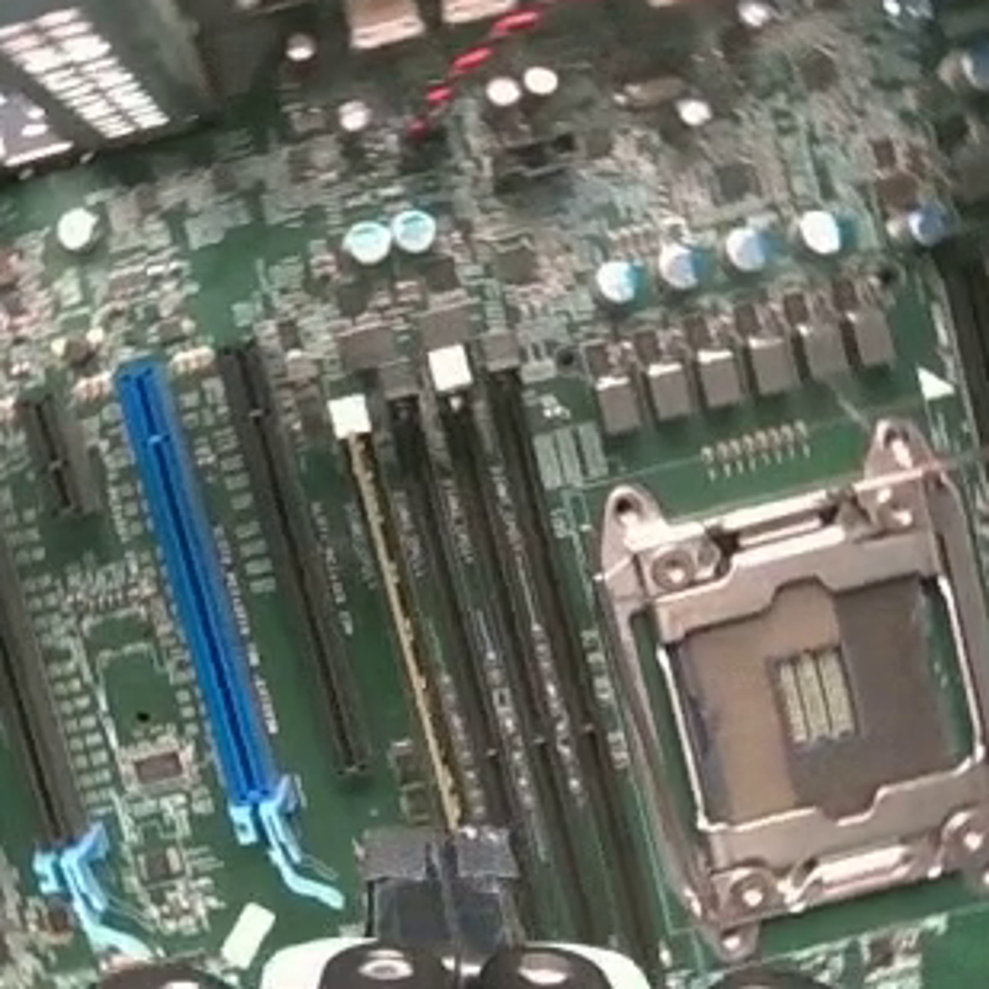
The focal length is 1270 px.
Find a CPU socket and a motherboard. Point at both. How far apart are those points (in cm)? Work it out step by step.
CPU socket: pixel (824, 760), depth: about 25.8 cm
Motherboard: pixel (632, 488), depth: about 25.7 cm
Difference in the image plane: about 6.9 cm
Depth difference = 25.8 - 25.7 = 0.1 cm
Total distance = sqrt(difference in the image plane^2 + depth difference^2) = sqrt(6.9^2 + 0.1^2) = 6.9 cm
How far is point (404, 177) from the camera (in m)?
0.253
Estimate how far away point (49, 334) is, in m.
0.256
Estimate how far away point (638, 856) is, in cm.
26.3
